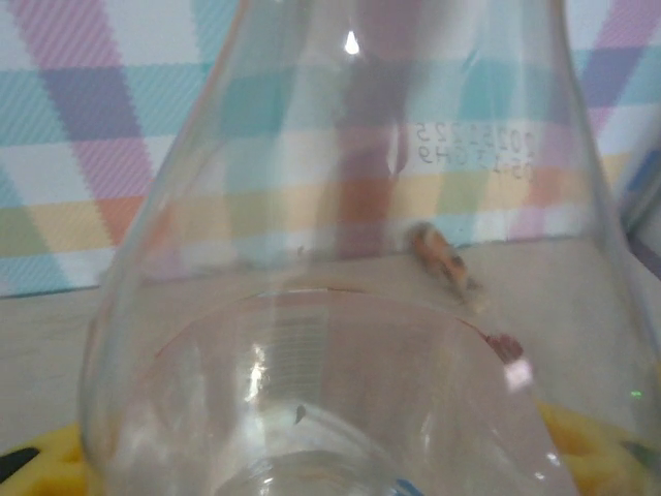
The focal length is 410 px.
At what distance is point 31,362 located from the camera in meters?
0.56

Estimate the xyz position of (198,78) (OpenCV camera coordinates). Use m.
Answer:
(-0.151, -0.205, 0.483)

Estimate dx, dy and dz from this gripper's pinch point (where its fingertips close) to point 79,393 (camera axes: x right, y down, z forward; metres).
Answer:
(-0.322, 0.153, 0.433)

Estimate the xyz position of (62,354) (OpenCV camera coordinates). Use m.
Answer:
(-0.370, 0.149, 0.567)

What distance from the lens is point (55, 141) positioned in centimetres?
49.8

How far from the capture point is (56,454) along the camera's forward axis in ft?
0.20

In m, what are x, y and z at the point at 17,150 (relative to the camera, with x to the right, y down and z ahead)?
(-0.380, -0.122, 0.496)

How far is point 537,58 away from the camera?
572 mm

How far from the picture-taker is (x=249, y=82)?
50.4cm

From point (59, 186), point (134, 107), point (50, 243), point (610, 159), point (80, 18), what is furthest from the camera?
point (610, 159)

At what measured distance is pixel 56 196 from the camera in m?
0.55

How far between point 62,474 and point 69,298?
694 millimetres

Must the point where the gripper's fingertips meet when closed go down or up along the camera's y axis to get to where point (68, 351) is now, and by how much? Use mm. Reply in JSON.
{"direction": "down", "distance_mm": 110}

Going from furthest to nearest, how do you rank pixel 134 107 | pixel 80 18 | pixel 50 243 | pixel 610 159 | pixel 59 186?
pixel 610 159 > pixel 50 243 > pixel 59 186 > pixel 134 107 > pixel 80 18

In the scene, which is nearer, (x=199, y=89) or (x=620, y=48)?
(x=199, y=89)

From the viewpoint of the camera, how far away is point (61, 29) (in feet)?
1.39

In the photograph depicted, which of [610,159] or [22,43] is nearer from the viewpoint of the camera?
[22,43]

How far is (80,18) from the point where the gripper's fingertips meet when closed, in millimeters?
501

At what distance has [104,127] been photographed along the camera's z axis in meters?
0.50

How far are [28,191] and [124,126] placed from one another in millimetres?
166

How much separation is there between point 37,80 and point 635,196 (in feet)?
3.21

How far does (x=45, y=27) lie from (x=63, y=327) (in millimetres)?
405

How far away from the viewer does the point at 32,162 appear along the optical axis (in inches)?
20.07

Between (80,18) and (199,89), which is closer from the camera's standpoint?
(80,18)

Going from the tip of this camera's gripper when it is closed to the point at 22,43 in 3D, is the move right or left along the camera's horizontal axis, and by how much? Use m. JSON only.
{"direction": "left", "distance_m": 0.321}

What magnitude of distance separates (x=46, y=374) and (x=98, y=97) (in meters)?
0.37

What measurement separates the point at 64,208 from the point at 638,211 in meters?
1.00
